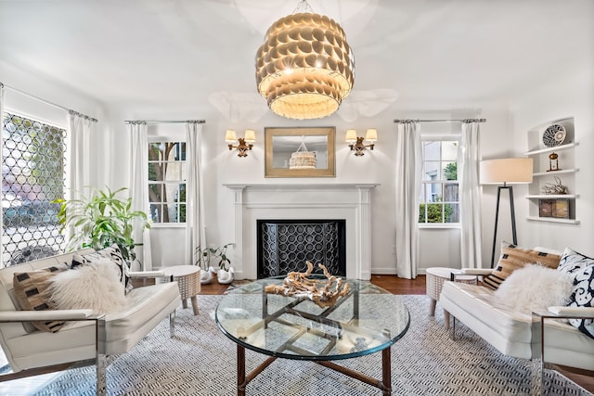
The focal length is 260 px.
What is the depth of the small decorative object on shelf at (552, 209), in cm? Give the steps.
Edge pixels: (538, 209), (570, 209)
Physical size ≈ 39.1 cm
Apparent size = 570 - 538 = 32 px
Depth = focal length * physical size / apparent size = 260 * 39.1 / 32 = 317.7 cm
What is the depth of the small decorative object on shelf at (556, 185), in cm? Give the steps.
Edge pixels: (541, 189), (568, 189)
Physical size ≈ 33.8 cm
Apparent size = 568 - 541 = 27 px
Depth = focal length * physical size / apparent size = 260 * 33.8 / 27 = 325.5 cm
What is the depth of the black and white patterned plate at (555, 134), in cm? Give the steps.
Edge pixels: (541, 135), (566, 135)
Physical size ≈ 30.0 cm
Apparent size = 566 - 541 = 25 px
Depth = focal length * physical size / apparent size = 260 * 30.0 / 25 = 312.0 cm
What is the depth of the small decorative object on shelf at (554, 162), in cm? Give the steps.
Edge pixels: (553, 152), (553, 171)
Physical size ≈ 23.6 cm
Apparent size = 171 - 152 = 19 px
Depth = focal length * physical size / apparent size = 260 * 23.6 / 19 = 322.9 cm
